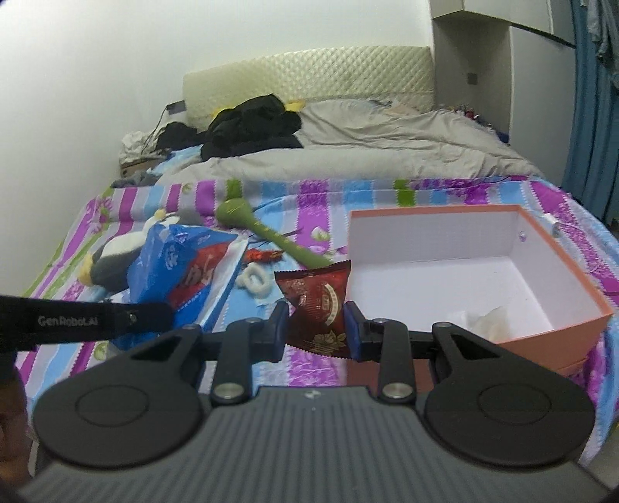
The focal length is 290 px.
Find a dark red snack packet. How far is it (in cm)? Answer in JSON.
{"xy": [317, 292], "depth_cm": 16.3}
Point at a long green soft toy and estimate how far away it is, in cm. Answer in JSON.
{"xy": [235, 212], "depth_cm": 72.1}
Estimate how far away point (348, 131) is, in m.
1.077
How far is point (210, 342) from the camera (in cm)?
9.2
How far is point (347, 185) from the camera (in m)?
0.757
